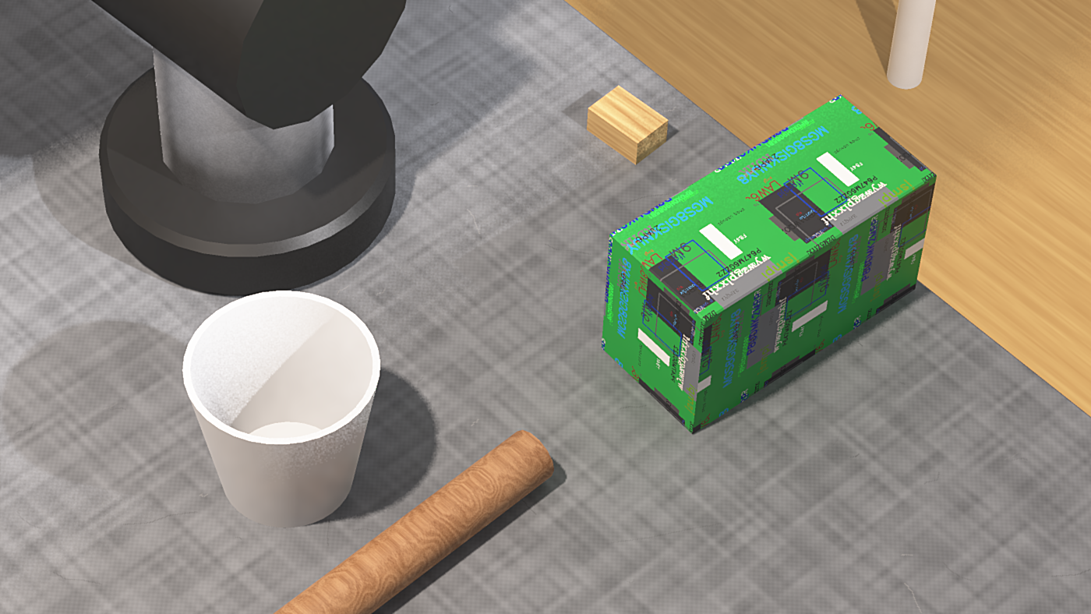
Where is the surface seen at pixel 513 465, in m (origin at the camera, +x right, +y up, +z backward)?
(-0.014, -0.069, -1.346)

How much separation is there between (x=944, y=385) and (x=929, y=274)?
0.92 metres

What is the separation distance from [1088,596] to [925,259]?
3.303 ft

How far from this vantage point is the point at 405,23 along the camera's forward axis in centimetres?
155.2

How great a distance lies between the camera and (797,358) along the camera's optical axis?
55.61 inches

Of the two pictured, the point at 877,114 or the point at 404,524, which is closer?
the point at 404,524

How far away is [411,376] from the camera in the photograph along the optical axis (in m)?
1.41

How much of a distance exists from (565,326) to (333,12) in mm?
193

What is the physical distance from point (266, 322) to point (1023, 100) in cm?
122.0

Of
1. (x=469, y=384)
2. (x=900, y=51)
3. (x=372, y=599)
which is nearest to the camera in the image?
(x=372, y=599)

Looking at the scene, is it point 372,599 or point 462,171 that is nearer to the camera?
point 372,599

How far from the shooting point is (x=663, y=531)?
1356mm

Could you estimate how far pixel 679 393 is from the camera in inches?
54.36

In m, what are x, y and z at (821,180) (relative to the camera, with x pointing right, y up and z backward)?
(0.124, 0.057, -1.383)

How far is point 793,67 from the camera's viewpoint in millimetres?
2459

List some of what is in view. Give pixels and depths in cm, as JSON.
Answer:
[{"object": "block", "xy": [626, 125], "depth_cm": 149.1}]

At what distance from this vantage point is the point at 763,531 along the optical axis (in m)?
1.36

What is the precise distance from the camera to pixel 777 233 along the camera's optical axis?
1362mm
